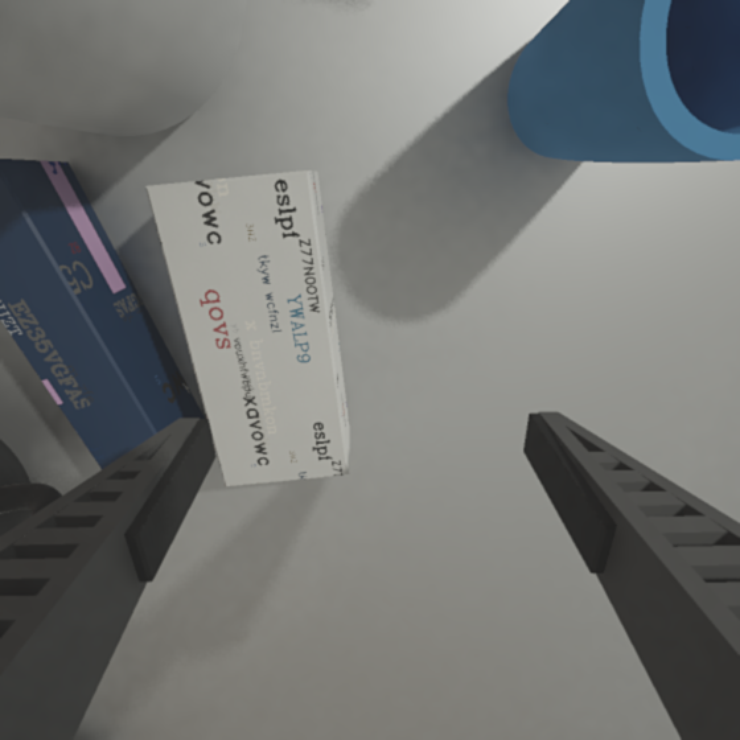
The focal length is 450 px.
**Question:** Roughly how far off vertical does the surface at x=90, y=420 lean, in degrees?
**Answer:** around 90°

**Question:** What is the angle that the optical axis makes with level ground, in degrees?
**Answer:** around 67°

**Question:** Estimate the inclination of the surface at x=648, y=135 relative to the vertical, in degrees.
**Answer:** around 0°

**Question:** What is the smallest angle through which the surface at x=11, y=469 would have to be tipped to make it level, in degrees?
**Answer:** around 85°

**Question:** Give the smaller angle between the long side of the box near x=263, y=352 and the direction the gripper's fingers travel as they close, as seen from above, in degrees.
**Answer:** around 86°

